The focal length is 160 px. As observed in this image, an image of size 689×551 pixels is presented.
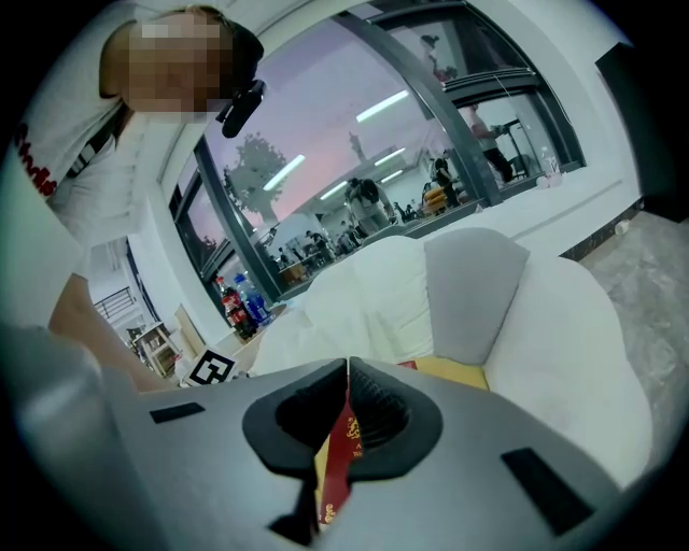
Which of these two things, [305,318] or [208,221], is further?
[208,221]

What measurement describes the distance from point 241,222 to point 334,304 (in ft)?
4.401

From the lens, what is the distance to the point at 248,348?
0.451 metres

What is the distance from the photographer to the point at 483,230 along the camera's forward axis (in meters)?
0.314

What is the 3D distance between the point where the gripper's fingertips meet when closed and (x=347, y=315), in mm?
336

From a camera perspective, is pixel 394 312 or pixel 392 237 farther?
pixel 392 237

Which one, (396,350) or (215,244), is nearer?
(396,350)

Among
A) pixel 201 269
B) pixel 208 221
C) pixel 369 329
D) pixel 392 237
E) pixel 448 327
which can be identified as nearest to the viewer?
pixel 448 327

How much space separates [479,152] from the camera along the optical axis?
1.915 ft

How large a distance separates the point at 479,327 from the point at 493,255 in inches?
5.97

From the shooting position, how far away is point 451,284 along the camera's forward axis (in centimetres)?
34.1

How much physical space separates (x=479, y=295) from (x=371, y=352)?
27.9cm

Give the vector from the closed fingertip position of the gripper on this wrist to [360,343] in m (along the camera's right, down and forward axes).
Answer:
(0.037, 0.111, 0.274)

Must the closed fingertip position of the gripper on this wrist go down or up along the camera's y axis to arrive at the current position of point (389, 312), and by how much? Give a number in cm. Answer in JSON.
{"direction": "down", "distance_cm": 4.5}

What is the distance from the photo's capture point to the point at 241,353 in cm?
43.5

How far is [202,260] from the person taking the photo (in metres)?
1.610

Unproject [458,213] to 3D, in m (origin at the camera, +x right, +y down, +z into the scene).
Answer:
(0.616, -0.354, 0.776)

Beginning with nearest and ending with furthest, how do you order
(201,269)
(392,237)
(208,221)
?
(392,237) < (208,221) < (201,269)

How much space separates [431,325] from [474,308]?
127 mm

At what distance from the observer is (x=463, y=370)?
0.943 ft

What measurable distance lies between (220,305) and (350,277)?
2.066m

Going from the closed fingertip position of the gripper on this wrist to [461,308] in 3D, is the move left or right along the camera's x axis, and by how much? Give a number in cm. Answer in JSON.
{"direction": "right", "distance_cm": 25.7}

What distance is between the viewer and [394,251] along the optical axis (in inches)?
18.91

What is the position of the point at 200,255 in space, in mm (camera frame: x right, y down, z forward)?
(-1809, -263, 1594)

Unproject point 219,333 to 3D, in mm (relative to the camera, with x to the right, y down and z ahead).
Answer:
(-1566, 685, 1621)

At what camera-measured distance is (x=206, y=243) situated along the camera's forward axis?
1487 mm
